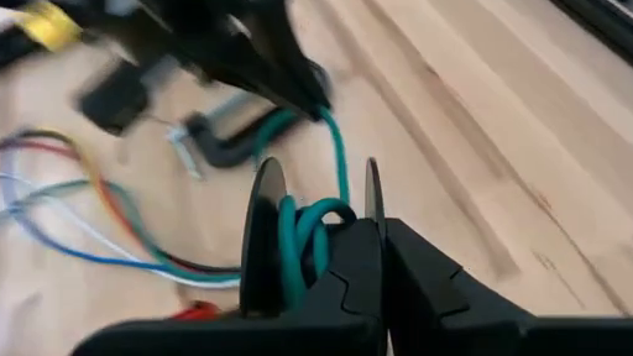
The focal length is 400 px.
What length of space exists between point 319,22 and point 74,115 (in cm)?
32.8

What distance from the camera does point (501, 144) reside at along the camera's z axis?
13.13 inches

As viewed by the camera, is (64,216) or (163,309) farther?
(64,216)

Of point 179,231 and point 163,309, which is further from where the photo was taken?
point 179,231

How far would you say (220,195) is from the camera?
39.4cm

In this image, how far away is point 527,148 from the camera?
0.325 meters

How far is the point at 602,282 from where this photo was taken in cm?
26.6

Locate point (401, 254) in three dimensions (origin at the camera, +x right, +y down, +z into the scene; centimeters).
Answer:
(1.7, 1.5, 8.0)

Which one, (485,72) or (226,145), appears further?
(226,145)

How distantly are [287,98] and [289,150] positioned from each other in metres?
0.160

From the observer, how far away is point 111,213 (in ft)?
1.357

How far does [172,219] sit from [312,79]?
23.1cm

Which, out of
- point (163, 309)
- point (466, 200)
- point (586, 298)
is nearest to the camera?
point (586, 298)

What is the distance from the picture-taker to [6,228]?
0.456m

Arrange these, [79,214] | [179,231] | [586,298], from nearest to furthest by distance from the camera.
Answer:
[586,298], [179,231], [79,214]

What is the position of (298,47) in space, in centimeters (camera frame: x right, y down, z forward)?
(-1.0, -7.7, 23.4)

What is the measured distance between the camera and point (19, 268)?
1.389 feet

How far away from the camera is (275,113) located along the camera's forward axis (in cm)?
40.7

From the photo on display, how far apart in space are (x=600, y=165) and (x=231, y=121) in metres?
0.344

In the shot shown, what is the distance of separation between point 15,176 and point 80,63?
0.578 ft

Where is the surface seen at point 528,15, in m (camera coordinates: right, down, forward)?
(0.215, -0.165, 0.387)

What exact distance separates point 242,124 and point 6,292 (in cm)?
28.7

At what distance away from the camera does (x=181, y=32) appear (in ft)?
0.689
